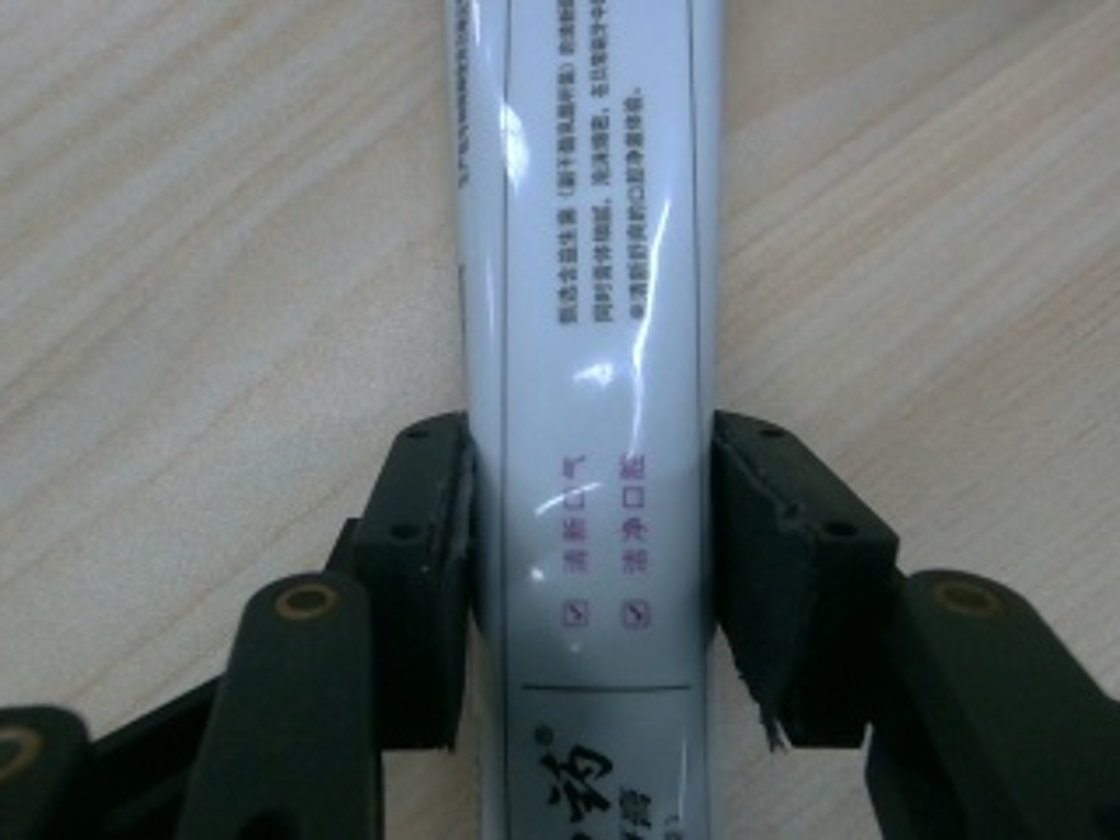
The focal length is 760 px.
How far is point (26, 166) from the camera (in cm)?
11.5
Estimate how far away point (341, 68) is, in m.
0.117
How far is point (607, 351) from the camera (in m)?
0.079
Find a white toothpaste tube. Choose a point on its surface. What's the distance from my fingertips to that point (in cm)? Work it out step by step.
Where the fingertips would meet: at (593, 470), depth ≈ 11.4 cm
White toothpaste tube: at (638, 131), depth ≈ 8.0 cm
Forward = object depth - fingertip depth = 8.0 - 11.4 = -3.4 cm
Right of the fingertips ≈ 0.2 cm
Down from the fingertips ≈ -3.8 cm
Total distance = √(forward² + right² + down²) = √((-3.4)² + 0.2² + (-3.8)²) = 5.1 cm
